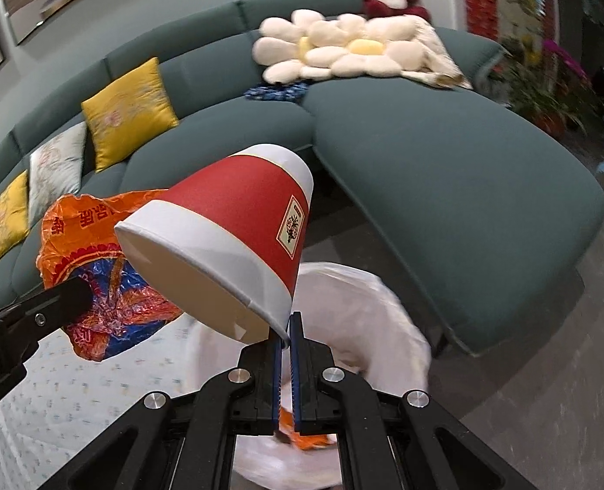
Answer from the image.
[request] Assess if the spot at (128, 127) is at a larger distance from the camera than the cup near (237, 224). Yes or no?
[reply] Yes.
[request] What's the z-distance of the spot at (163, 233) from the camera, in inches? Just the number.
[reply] 3.1
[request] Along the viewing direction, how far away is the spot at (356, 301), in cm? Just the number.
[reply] 32.7
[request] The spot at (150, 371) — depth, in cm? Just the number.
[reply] 29.0
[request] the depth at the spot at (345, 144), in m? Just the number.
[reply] 0.667
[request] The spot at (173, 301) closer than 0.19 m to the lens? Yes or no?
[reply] Yes.
